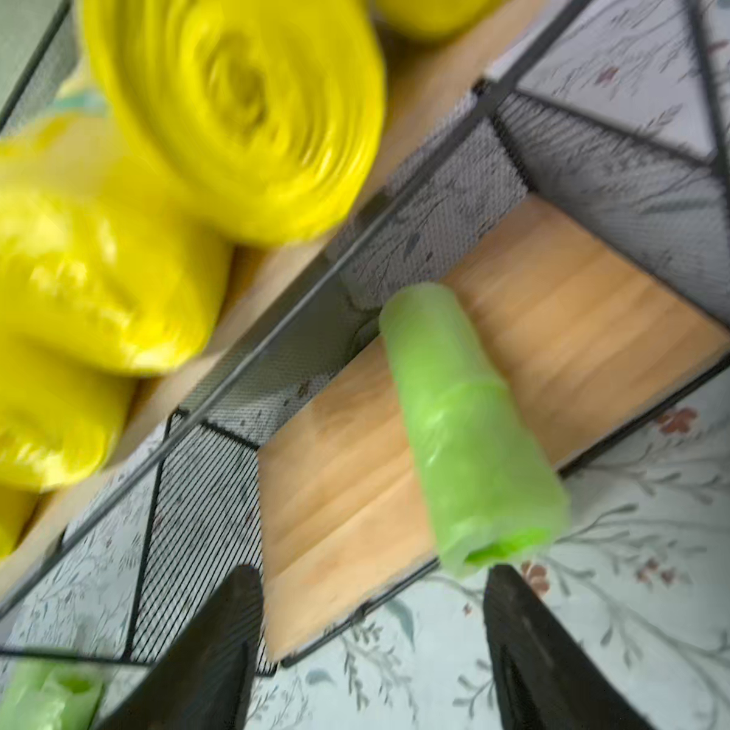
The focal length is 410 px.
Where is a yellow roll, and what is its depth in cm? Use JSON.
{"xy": [244, 87], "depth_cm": 6.9}
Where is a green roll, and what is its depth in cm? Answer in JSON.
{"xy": [495, 495], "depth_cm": 15.3}
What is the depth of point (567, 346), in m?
0.204
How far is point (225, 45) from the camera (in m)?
0.065
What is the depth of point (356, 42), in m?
0.068
